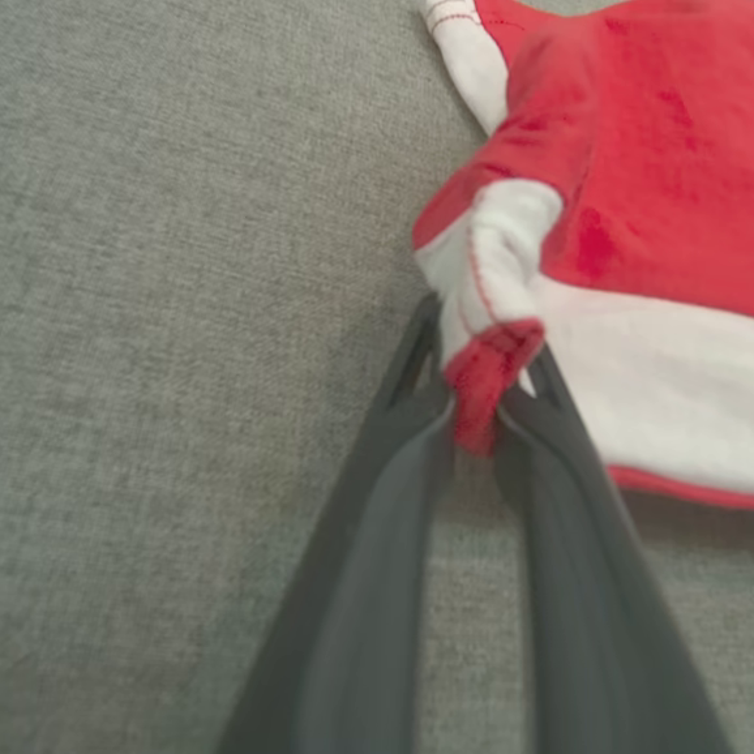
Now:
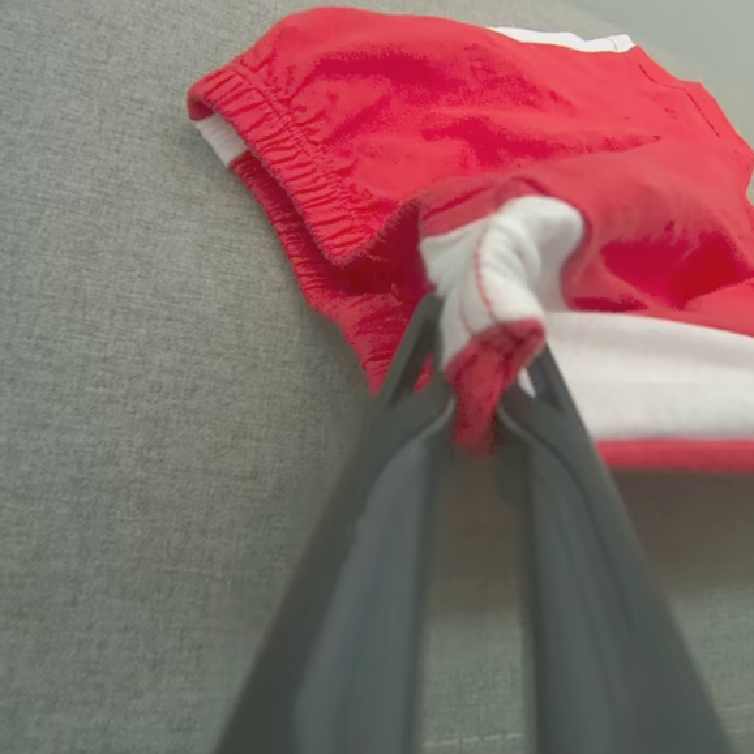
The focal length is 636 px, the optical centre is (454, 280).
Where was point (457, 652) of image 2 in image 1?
out of view
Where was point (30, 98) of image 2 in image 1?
out of view
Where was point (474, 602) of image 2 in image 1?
out of view
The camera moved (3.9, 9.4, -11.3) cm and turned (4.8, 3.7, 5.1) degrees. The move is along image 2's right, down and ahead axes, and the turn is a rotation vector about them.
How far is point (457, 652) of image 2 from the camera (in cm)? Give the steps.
Match in image 1: out of view, so can't triangulate
Depth by eye ~ 16.5 cm
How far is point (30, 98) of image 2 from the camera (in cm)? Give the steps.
Match in image 1: out of view, so can't triangulate
Depth by eye ~ 19.1 cm
